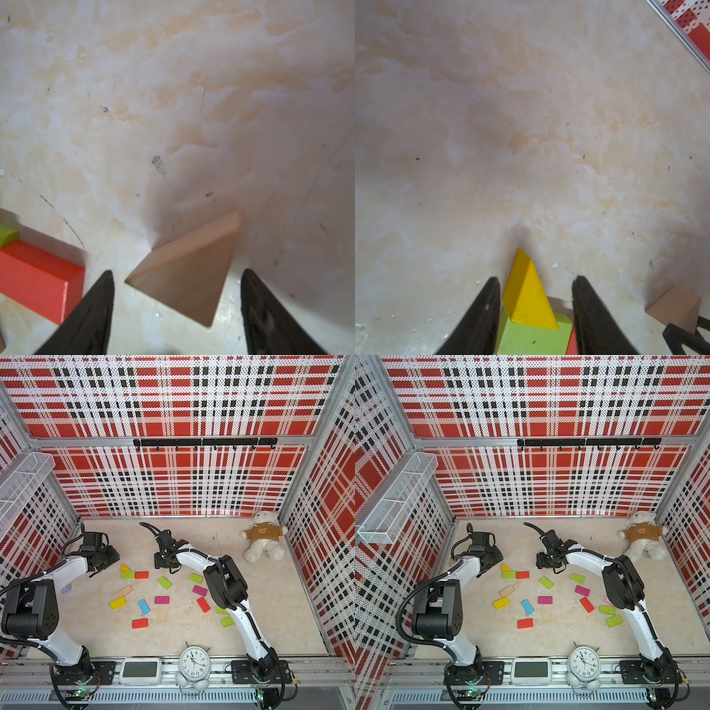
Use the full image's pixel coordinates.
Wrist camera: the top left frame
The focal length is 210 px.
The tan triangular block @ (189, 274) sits 0.7 inches from the gripper's fingertips.
